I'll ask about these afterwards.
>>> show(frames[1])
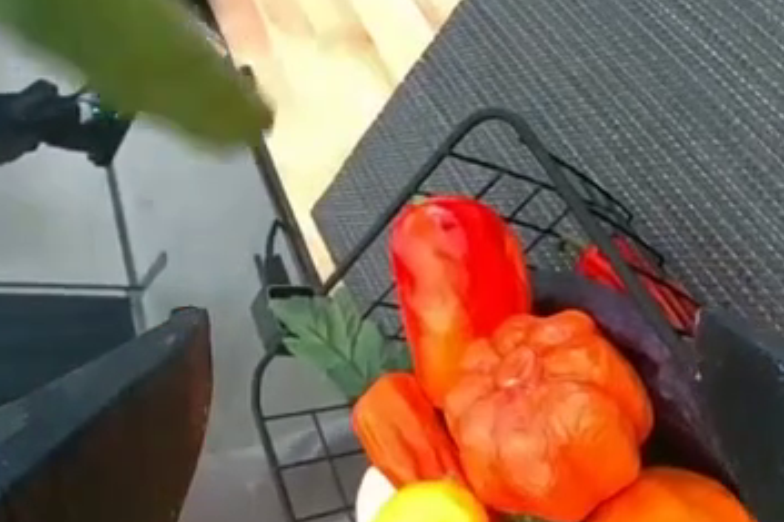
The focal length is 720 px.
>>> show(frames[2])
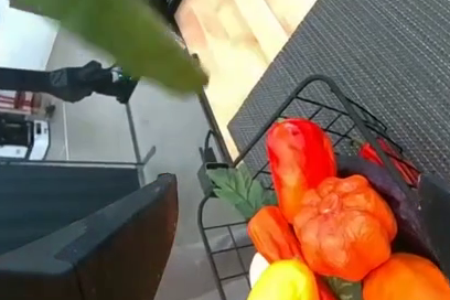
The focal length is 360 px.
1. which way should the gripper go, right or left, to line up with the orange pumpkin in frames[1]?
right
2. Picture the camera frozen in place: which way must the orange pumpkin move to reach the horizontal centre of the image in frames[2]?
left
